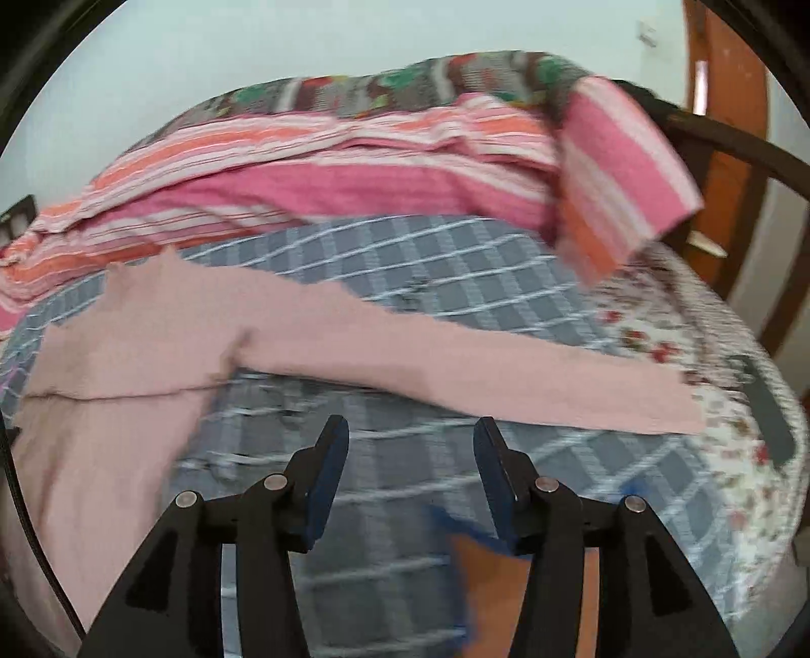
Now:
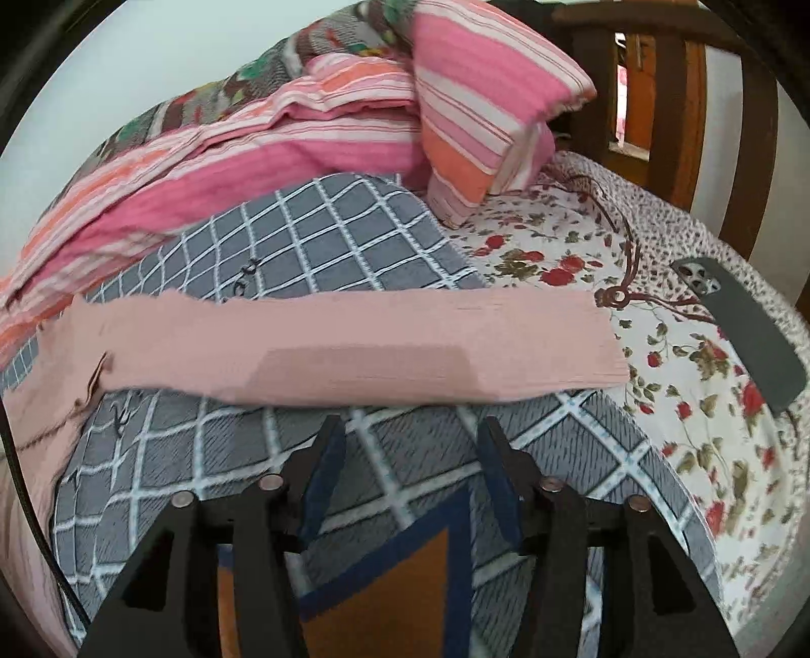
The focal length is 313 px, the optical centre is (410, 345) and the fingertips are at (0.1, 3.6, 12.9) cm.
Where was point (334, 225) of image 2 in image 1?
[501, 269]
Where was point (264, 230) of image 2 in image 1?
[424, 251]
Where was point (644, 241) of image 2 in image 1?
[710, 337]
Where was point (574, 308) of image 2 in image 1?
[671, 382]
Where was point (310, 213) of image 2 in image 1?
[472, 249]
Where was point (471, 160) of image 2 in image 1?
[607, 248]
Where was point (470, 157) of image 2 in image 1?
[607, 244]
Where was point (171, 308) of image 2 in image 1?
[334, 302]
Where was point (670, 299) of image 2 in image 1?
[724, 385]
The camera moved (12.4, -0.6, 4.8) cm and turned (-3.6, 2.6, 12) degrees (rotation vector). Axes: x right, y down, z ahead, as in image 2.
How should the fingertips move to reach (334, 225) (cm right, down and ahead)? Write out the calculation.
In image 1: (501, 269)
Lens distortion: small
With the camera's turn undone = (501, 269) rotated by (3.6, -2.6, -12) degrees = (468, 233)
Disparity in x = 468 − 334 = 134 px
Pixels from centre = 468 − 410 = 58 px
Depth = (focal length × move right − pixels from centre × move ahead) ÷ disparity = (313 × 12.4 − 58 × 4.8) ÷ 134 = (3881.2 − 278.4) ÷ 134 = 3602.8 ÷ 134 = 26.9 cm
Right of the camera ≈ -7.0 cm
Down from the camera ≈ -11.1 cm
From the fingertips = (right, down, depth) − fingertips = (-7.0, -11.1, 26.9) − (0.1, 3.6, 12.9) = (-7.1, -14.7, 14.0) cm
Between the fingers? no
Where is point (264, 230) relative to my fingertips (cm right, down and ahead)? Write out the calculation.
In image 1: (424, 251)
Lens distortion: too large to triangulate
Depth by eye ≈ 27.6 cm
Right of the camera ≈ -14.8 cm
Down from the camera ≈ -11.6 cm
From the fingertips = (right, down, depth) − fingertips = (-14.8, -11.6, 27.6) − (0.1, 3.6, 12.9) = (-14.9, -15.2, 14.7) cm
Between the fingers? no
